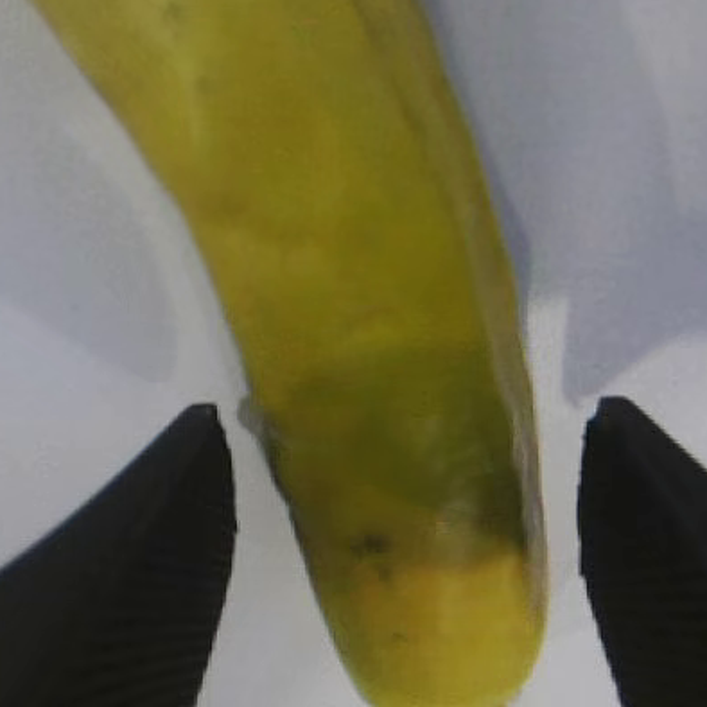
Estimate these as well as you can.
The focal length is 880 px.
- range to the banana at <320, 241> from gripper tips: 41 mm
